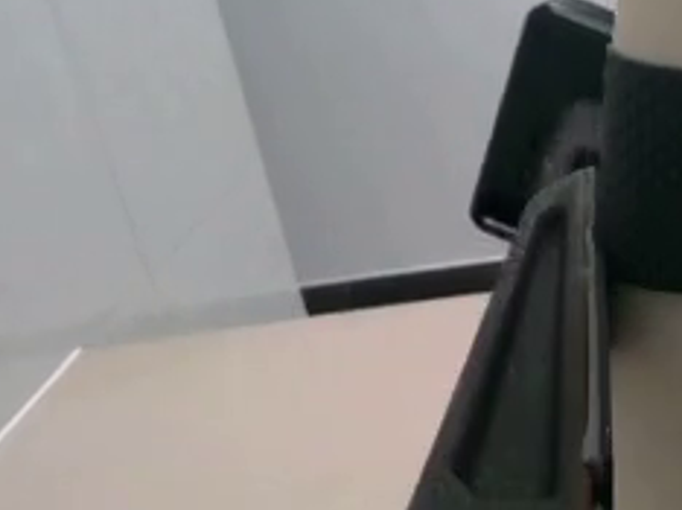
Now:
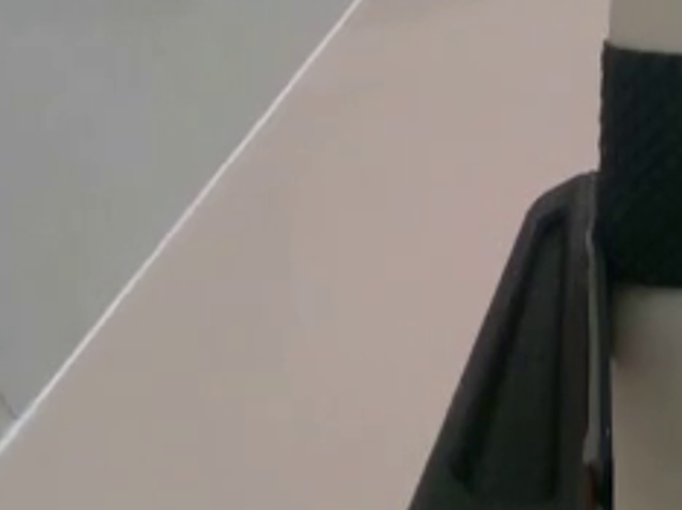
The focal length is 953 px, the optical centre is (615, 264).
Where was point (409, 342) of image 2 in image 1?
out of view
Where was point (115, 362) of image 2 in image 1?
out of view
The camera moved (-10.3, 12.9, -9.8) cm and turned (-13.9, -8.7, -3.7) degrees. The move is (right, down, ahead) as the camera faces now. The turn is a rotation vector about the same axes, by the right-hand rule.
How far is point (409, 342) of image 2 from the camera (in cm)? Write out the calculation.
Match in image 1: out of view, so can't triangulate
Estimated depth ≈ 56.6 cm
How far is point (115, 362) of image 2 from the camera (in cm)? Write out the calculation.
Match in image 1: out of view, so can't triangulate
Estimated depth ≈ 58.2 cm
